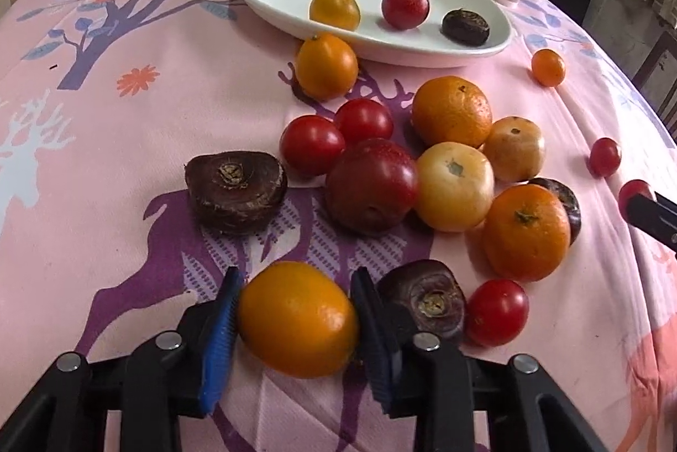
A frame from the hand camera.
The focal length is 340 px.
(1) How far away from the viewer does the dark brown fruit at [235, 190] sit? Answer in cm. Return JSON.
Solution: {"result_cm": 13.8}
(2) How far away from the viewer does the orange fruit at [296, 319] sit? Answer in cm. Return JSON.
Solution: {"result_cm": 9.2}
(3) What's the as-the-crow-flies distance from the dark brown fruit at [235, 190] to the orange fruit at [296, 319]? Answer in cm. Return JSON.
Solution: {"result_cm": 6.4}
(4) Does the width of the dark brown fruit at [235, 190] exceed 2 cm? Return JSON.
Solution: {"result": true}
